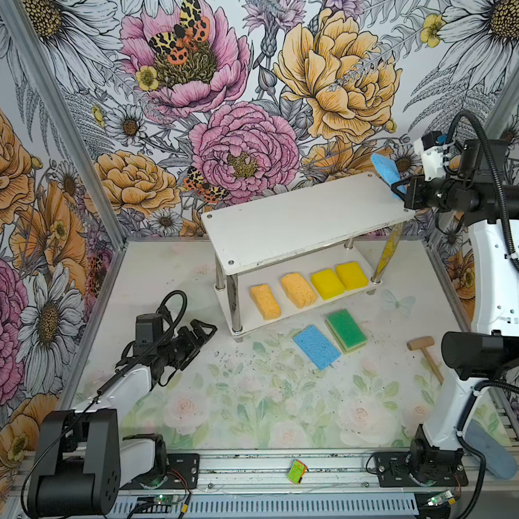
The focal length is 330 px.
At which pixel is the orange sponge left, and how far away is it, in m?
(262, 294), 0.965 m
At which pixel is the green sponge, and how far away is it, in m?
(348, 334), 0.941 m
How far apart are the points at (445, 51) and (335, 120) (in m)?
0.303
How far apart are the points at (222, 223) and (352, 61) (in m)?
0.535
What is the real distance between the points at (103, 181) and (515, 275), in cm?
112.9
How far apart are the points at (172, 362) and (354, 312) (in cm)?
57.7
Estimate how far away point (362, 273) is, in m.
1.048
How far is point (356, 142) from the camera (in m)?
1.005
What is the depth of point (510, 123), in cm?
90.4
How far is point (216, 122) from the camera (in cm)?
95.0
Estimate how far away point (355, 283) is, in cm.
102.7
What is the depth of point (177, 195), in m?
1.140
